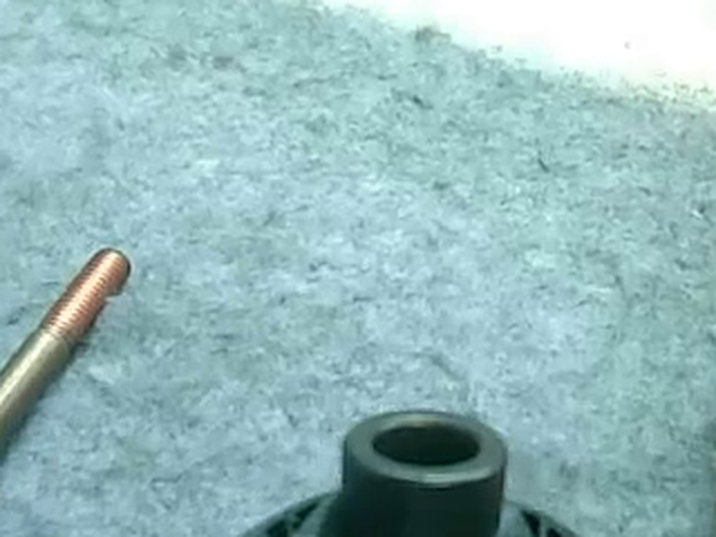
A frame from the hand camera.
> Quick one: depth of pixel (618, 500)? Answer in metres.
0.215m
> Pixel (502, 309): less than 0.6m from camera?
Yes
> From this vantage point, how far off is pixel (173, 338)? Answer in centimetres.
24.6cm
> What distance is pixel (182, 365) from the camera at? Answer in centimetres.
24.1cm
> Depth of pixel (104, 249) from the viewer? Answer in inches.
10.1in
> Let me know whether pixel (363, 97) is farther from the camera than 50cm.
No
